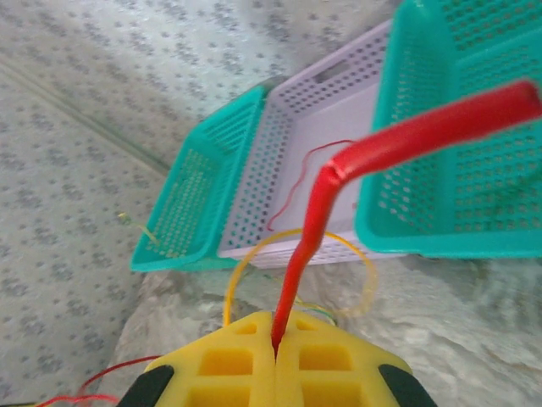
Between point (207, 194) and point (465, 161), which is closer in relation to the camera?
point (465, 161)

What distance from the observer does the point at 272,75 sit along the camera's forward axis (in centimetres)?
60.3

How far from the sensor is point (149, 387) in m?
0.057

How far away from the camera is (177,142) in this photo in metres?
0.846

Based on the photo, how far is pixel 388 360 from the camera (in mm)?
64

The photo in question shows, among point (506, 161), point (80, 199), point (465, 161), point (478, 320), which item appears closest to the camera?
point (478, 320)

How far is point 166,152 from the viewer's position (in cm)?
90.0

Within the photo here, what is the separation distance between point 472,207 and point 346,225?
0.489 ft

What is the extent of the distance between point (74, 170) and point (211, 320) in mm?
528

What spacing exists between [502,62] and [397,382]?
46.1 cm

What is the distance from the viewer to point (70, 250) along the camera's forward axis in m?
0.747

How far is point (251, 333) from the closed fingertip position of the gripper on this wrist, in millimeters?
15

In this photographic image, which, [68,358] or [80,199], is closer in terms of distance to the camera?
[68,358]

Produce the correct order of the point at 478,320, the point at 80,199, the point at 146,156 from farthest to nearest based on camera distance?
the point at 146,156, the point at 80,199, the point at 478,320

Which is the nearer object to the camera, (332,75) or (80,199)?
(332,75)

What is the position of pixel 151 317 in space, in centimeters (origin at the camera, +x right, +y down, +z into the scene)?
(-24.9, 23.4, 67.8)

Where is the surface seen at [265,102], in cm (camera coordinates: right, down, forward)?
(-1.2, -18.3, 59.6)

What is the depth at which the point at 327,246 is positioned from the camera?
364 mm

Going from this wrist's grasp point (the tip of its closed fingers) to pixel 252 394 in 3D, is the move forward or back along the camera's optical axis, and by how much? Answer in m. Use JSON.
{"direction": "back", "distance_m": 0.038}

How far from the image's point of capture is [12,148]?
0.708 metres

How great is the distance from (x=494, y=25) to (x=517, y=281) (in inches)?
12.18

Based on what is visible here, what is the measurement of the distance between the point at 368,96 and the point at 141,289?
2.127 feet

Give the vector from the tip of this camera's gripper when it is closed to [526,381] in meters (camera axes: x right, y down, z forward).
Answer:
(0.185, 0.095, 0.148)

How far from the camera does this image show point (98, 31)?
60.4cm

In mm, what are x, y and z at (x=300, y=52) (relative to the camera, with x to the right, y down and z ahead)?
(47, -251, 549)

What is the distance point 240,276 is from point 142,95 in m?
0.467

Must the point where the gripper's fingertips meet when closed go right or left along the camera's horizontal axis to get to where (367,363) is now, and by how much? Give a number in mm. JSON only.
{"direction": "right", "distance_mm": 17}
